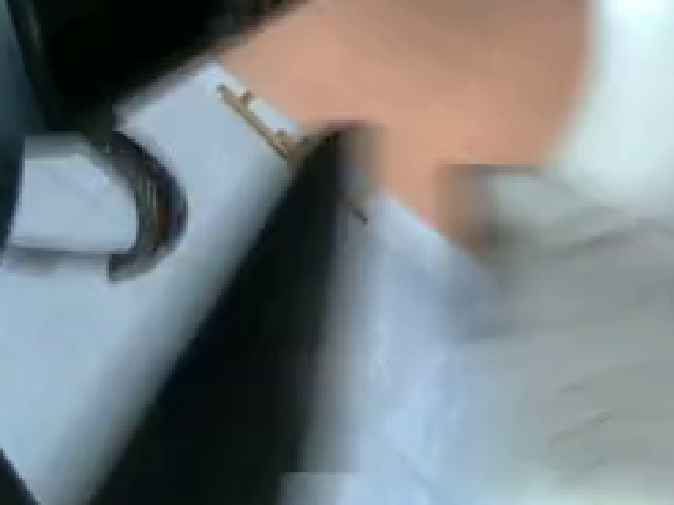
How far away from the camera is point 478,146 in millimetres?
535

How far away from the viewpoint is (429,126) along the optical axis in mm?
561

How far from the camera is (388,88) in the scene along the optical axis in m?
0.590

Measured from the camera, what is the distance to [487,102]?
54.9 cm

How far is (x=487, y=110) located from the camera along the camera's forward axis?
21.47 inches

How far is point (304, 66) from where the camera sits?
636 millimetres

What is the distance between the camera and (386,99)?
1.929 ft
